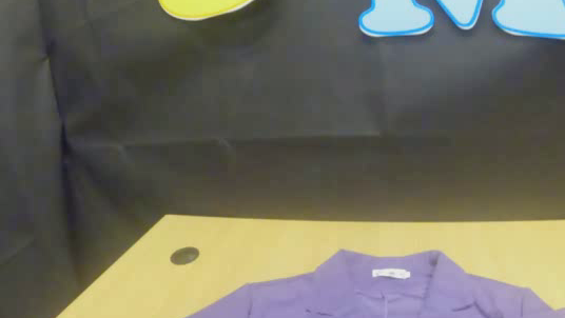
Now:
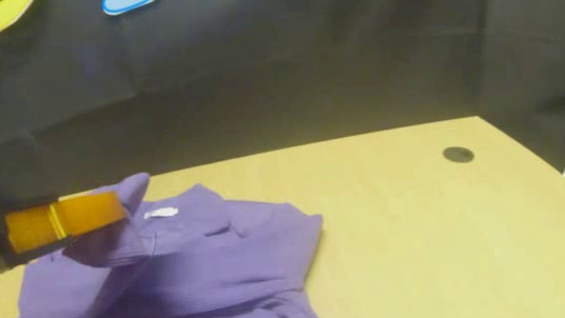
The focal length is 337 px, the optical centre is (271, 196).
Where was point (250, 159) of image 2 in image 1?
[476, 226]
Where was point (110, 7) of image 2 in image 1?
[368, 26]
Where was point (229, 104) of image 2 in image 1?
[474, 165]
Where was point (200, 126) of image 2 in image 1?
[437, 182]
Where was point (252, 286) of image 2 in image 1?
out of view
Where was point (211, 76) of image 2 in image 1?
[466, 132]
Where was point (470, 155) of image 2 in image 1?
out of view
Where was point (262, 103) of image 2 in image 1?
[506, 172]
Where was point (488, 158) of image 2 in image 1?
out of view
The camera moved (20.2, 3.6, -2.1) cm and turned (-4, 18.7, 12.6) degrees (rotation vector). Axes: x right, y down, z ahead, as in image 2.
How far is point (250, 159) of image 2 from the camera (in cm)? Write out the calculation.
Match in image 1: (476, 226)
Lens distortion: too large to triangulate
Estimated depth ≈ 58.2 cm
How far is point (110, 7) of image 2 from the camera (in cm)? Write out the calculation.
Match in image 1: (368, 26)
Lens distortion: too large to triangulate
Estimated depth ≈ 42.9 cm
